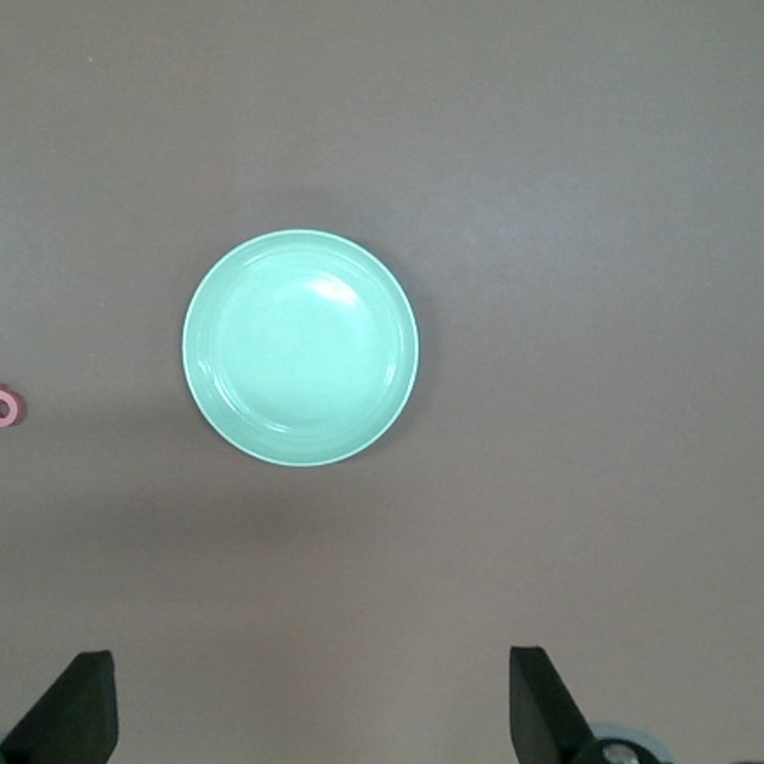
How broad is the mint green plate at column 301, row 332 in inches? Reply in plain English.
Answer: Roughly 7.7in.
